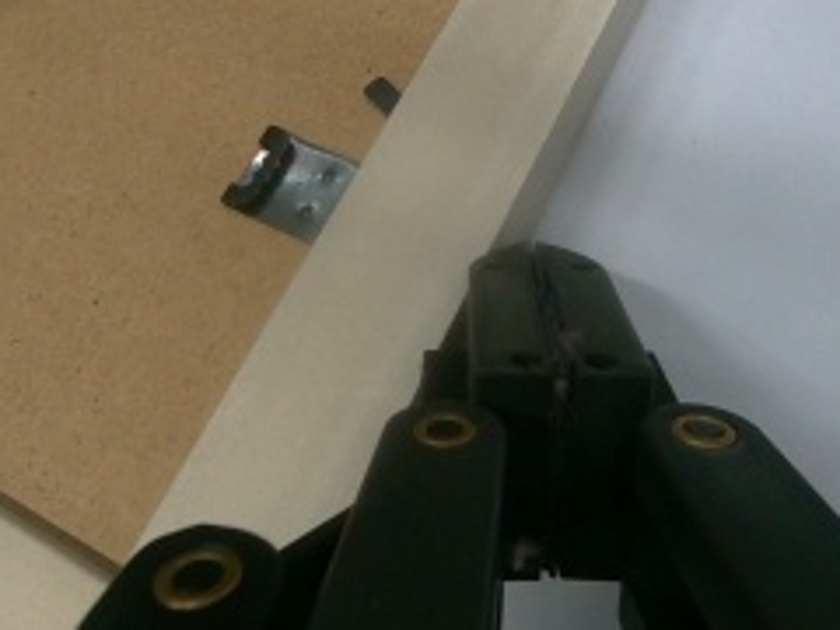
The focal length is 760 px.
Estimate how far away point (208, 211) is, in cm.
10.9
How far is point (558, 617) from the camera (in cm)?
8.8
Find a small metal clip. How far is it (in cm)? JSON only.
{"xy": [292, 183], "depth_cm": 10.4}
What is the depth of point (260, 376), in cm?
9.2
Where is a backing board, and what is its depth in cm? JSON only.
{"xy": [12, 187], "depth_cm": 12.4}
